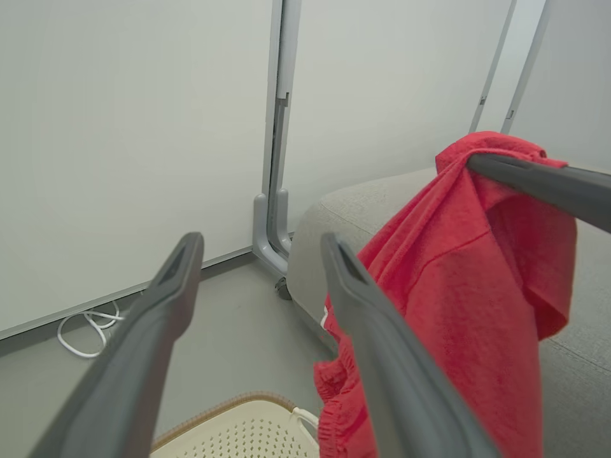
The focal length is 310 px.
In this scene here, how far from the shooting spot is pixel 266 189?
862 millimetres

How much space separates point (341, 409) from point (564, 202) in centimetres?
18.2

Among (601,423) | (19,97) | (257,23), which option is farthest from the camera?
(257,23)

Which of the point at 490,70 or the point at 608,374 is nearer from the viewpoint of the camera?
the point at 608,374

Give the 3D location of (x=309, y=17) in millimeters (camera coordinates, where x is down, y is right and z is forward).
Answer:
(-495, 11, 709)

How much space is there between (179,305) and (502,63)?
1654 mm

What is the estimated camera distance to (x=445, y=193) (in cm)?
18.4

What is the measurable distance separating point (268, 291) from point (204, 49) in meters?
0.616

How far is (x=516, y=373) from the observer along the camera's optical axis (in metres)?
0.172

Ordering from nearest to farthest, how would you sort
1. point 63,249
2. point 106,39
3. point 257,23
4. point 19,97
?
1. point 19,97
2. point 106,39
3. point 63,249
4. point 257,23

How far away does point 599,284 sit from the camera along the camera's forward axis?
1.367 ft

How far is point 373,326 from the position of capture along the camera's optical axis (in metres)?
0.069

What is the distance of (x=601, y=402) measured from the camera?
32.3cm

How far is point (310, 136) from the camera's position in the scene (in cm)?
88.2

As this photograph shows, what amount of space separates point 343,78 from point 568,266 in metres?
0.821

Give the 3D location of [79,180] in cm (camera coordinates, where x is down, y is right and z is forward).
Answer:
(-9.1, -42.1, 53.6)

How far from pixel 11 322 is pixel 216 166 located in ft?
1.749

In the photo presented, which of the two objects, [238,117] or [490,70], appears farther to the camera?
[490,70]

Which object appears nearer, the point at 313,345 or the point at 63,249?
the point at 63,249

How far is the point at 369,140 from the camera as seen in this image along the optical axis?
105.6 centimetres

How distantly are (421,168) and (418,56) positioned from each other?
18.26 inches

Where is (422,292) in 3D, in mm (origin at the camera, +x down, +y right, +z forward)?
(36, 66, 184)

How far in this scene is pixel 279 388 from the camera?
0.631 m
